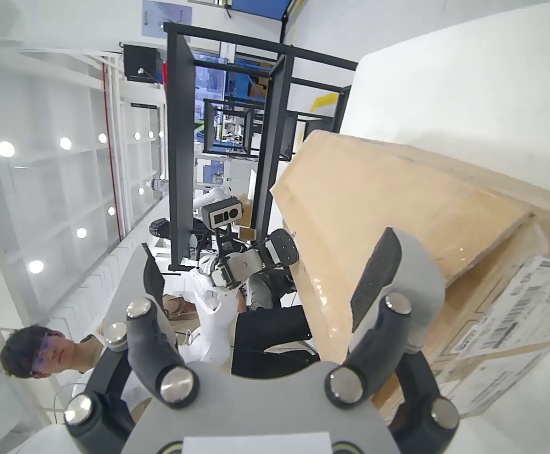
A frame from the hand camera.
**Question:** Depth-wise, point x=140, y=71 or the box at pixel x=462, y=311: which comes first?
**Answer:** box at pixel x=462, y=311

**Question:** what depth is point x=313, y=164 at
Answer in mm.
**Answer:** 283

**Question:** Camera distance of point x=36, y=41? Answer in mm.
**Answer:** 2325

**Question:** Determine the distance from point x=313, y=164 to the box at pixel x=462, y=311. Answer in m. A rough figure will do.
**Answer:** 0.21

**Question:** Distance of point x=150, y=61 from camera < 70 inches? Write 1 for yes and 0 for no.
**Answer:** 0

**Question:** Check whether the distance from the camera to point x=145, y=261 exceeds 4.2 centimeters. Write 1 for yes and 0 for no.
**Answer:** 1

